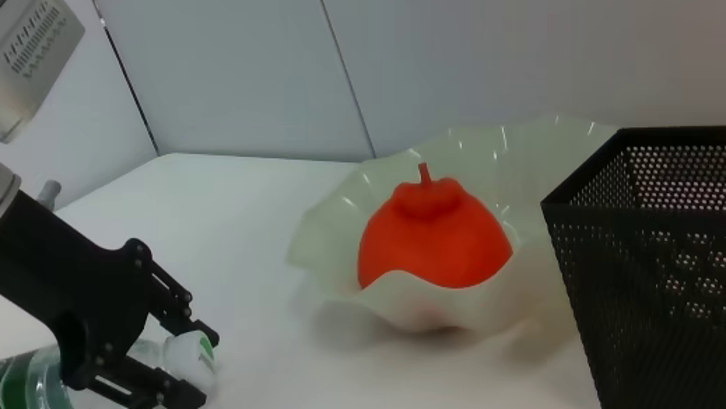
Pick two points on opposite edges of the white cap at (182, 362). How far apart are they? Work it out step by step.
Actual size ≈ 2.9 cm
Opposite edges: (161, 362), (214, 362)
Size in pixels = 214 − 161 = 53 px
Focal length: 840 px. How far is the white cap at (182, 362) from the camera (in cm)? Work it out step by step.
Depth = focal length × actual size ÷ size in pixels = 840 × 2.9 ÷ 53 = 46.0 cm
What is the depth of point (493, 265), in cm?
46.8
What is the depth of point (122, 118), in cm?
107.9
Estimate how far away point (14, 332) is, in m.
0.699
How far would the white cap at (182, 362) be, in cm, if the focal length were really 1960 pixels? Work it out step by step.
Depth = focal length × actual size ÷ size in pixels = 1960 × 2.9 ÷ 53 = 107.2 cm
